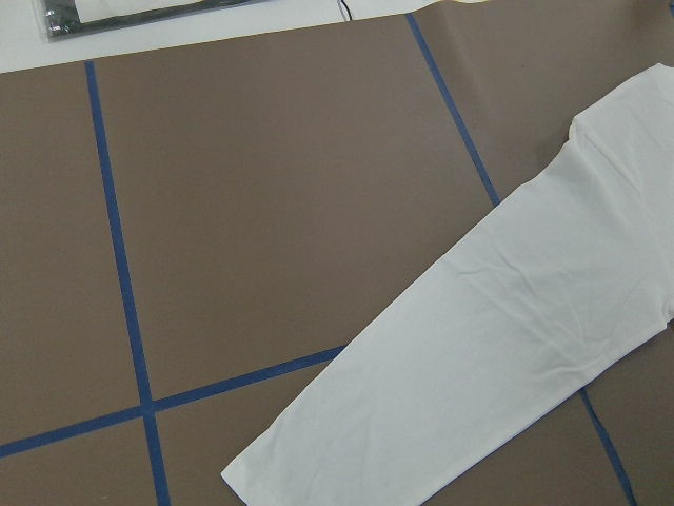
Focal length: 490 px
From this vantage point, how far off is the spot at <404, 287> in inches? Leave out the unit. 20
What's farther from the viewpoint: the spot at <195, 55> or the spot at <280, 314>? spot at <195, 55>
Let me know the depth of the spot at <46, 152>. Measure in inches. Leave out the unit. 20
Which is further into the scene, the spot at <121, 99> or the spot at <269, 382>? spot at <121, 99>
